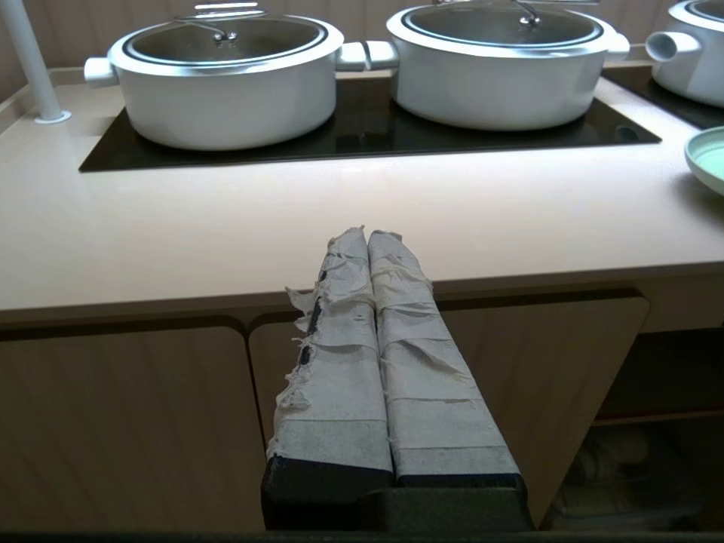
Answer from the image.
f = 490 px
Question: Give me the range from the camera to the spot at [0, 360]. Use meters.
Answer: About 0.412 meters.

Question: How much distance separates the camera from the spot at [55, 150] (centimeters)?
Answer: About 64.2 centimeters.

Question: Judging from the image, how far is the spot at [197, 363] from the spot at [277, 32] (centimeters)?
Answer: About 57.6 centimeters.

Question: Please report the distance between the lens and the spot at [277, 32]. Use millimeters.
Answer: About 779 millimeters.

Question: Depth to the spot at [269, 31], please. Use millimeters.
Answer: About 782 millimeters.

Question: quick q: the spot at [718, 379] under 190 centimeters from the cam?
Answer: Yes.

